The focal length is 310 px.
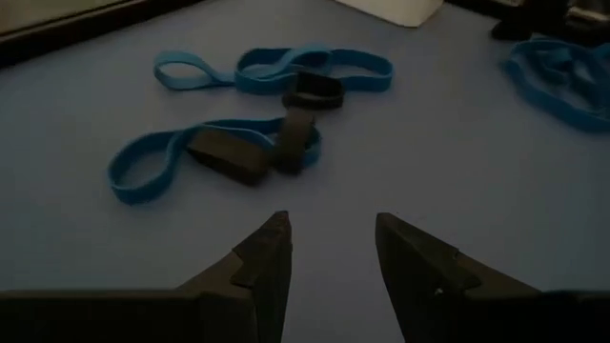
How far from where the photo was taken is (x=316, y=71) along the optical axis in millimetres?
289

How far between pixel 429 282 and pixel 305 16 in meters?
0.383

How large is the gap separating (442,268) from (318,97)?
0.212 metres

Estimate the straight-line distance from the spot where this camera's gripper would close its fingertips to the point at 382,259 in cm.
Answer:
2.0

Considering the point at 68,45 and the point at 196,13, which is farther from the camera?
the point at 196,13

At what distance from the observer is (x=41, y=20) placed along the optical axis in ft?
0.882

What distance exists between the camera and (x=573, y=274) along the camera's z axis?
186mm

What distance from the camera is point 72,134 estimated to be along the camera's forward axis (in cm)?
21.1

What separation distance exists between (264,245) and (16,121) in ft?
0.790

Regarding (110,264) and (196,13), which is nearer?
(110,264)

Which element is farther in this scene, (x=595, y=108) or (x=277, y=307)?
(x=595, y=108)

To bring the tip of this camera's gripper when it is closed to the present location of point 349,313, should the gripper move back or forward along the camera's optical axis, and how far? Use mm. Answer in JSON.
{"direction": "forward", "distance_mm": 47}

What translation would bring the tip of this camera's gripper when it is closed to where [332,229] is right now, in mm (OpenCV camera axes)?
(5, 14, 78)

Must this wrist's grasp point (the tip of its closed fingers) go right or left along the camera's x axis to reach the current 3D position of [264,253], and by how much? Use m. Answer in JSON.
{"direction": "left", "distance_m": 0.020}

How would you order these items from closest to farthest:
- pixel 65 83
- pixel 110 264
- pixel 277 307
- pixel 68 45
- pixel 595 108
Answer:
pixel 277 307, pixel 110 264, pixel 65 83, pixel 68 45, pixel 595 108

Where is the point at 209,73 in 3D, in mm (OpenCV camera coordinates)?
(-82, -84, 256)

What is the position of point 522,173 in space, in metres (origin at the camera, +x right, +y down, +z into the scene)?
(0.169, -0.001, 0.240)

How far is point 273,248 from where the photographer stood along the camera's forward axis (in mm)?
76

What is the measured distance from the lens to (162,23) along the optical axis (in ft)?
1.072

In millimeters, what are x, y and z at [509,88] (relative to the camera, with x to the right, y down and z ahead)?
(215, -92, 325)

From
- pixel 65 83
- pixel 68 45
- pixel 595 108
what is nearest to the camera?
pixel 65 83

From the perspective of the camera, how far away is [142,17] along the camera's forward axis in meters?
0.324

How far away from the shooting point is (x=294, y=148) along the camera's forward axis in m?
0.200

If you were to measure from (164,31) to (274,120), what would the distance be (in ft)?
0.614

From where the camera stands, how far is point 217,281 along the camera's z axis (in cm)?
6.0

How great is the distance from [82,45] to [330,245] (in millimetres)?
294

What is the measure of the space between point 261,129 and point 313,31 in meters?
0.190
